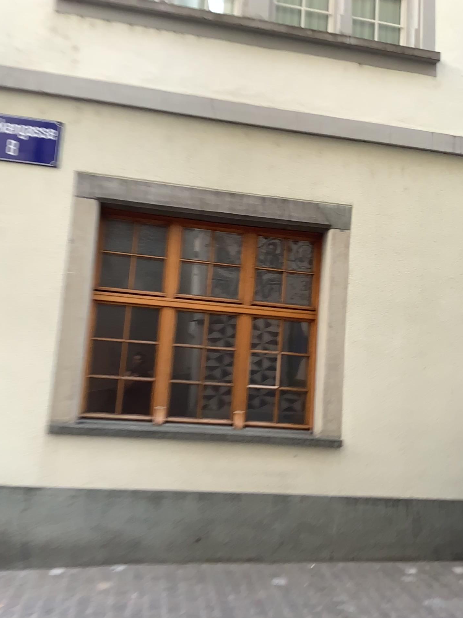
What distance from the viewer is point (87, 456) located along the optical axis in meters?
4.14

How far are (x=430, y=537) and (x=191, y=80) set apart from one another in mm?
4465

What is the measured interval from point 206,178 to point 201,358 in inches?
62.3

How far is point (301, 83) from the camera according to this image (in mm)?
4942

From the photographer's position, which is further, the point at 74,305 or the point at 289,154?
the point at 289,154

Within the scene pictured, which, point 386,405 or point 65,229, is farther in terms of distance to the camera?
point 386,405

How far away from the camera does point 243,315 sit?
15.5ft

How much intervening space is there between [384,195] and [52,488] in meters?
3.80

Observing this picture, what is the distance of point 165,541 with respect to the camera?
4.14 m

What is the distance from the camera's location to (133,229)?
464cm

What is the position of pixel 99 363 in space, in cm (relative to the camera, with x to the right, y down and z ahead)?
(-114, 47, 451)

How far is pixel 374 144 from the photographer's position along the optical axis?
4.89m

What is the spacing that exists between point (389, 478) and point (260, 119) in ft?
10.9

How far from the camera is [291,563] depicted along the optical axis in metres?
4.21

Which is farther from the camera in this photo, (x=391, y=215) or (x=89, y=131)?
(x=391, y=215)

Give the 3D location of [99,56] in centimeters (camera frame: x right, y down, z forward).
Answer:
(-114, -217, 449)

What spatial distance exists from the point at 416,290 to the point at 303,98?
6.71ft

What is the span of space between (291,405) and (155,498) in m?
1.42

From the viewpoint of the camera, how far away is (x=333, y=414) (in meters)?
4.56

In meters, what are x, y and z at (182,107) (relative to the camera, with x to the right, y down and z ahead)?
(-0.42, -1.73, 4.50)

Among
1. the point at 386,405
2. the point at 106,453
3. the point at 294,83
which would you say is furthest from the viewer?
the point at 294,83

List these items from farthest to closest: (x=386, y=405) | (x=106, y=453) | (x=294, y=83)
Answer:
(x=294, y=83)
(x=386, y=405)
(x=106, y=453)

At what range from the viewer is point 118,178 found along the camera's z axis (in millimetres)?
4405
